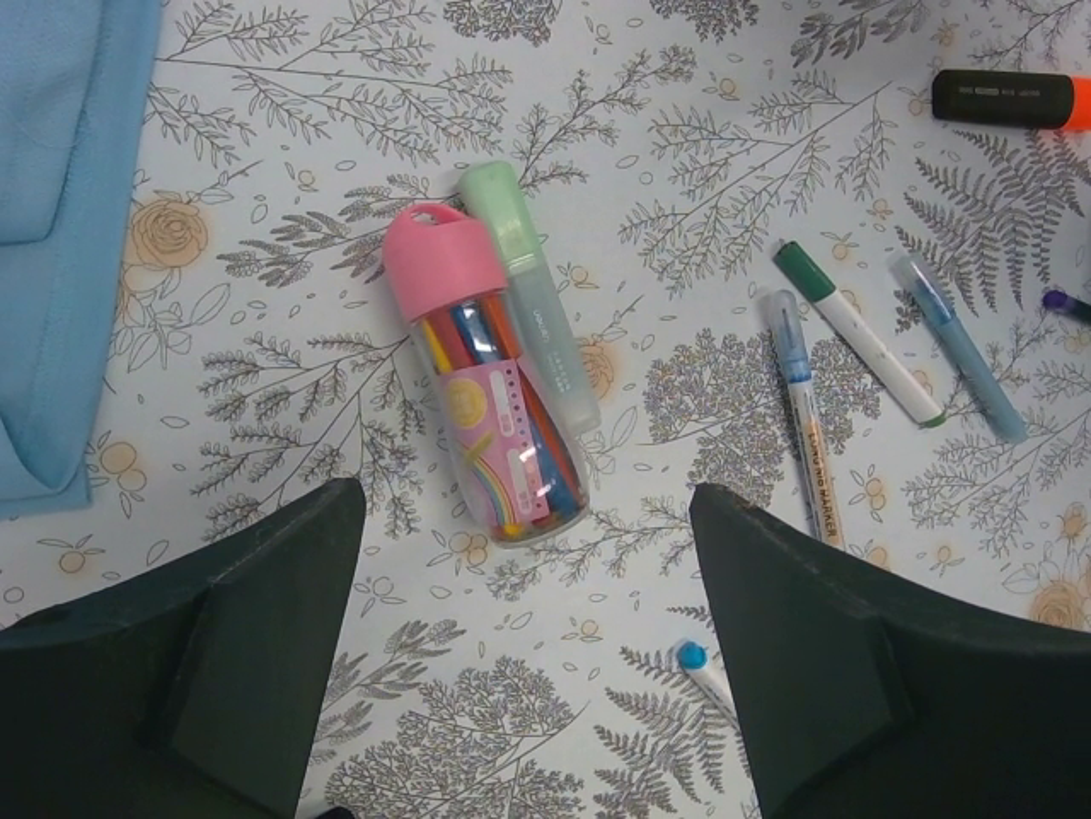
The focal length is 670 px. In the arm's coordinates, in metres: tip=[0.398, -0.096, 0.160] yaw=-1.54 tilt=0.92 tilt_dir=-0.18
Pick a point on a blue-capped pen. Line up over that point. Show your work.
Blue-capped pen: at (911, 268)
Spot straight below the gripper: (453, 466)
Error right in the picture ≈ 0.228 m
Error up in the picture ≈ 0.094 m
Picture right, in the arm's axes = (cos(yaw), sin(yaw)) = (cos(-1.54), sin(-1.54)) = (0.031, -1.000)
Picture up, in the arm's axes = (-sin(yaw), cos(yaw)) = (1.000, 0.031)
Move = error right · picture right + error up · picture up = 0.228 · (0.031, -1.000) + 0.094 · (1.000, 0.031) = (0.101, -0.225) m
Goal = tip + move = (0.398, -0.096) + (0.101, -0.225) = (0.499, -0.321) m
Distance to move = √(0.101² + (-0.225)²) = 0.247 m
Lined up to begin with (within 0.02 m)? 0.247 ≥ 0.02, so no
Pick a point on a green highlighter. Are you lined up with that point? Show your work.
Green highlighter: at (490, 191)
Spot straight below the gripper: (453, 466)
Error right in the picture ≈ 0.014 m
Error up in the picture ≈ 0.110 m
Picture right, in the arm's axes = (cos(yaw), sin(yaw)) = (cos(-1.54), sin(-1.54)) = (0.031, -1.000)
Picture up, in the arm's axes = (-sin(yaw), cos(yaw)) = (1.000, 0.031)
Move = error right · picture right + error up · picture up = 0.014 · (0.031, -1.000) + 0.110 · (1.000, 0.031) = (0.110, -0.011) m
Goal = tip + move = (0.398, -0.096) + (0.110, -0.011) = (0.508, -0.107) m
Distance to move = √(0.110² + (-0.011)²) = 0.111 m
Lined up (within 0.02 m)? 0.111 ≥ 0.02, so no
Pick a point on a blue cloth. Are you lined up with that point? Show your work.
Blue cloth: at (74, 55)
Spot straight below the gripper: (453, 466)
Error right in the picture ≈ -0.136 m
Error up in the picture ≈ 0.147 m
Picture right, in the arm's axes = (cos(yaw), sin(yaw)) = (cos(-1.54), sin(-1.54)) = (0.031, -1.000)
Picture up, in the arm's axes = (-sin(yaw), cos(yaw)) = (1.000, 0.031)
Move = error right · picture right + error up · picture up = -0.136 · (0.031, -1.000) + 0.147 · (1.000, 0.031) = (0.143, 0.141) m
Goal = tip + move = (0.398, -0.096) + (0.143, 0.141) = (0.541, 0.045) m
Distance to move = √(0.143² + 0.141²) = 0.201 m
Lined up (within 0.02 m)? 0.201 ≥ 0.02, so no
